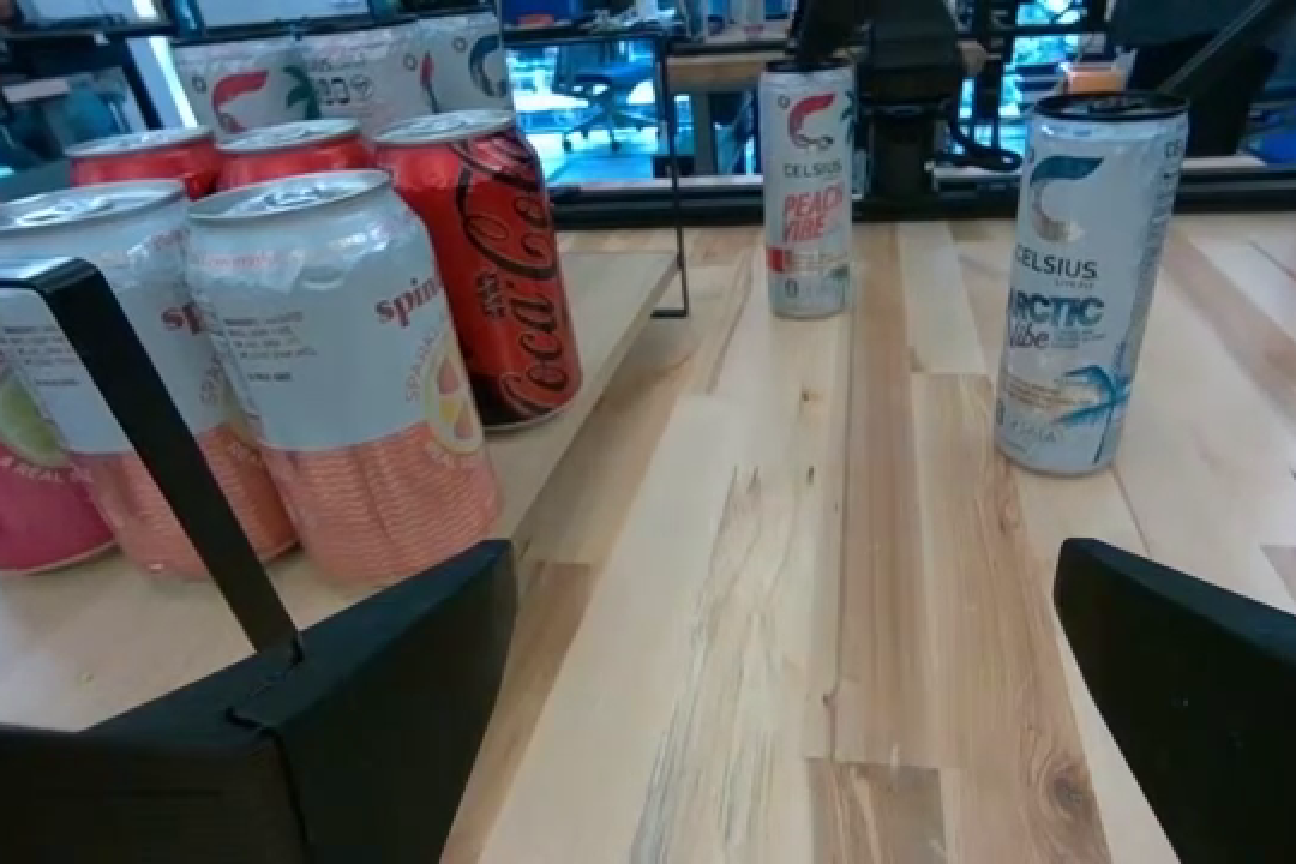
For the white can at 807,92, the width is 6 cm.
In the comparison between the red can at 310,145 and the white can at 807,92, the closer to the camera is the red can.
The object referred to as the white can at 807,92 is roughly 16 cm long.
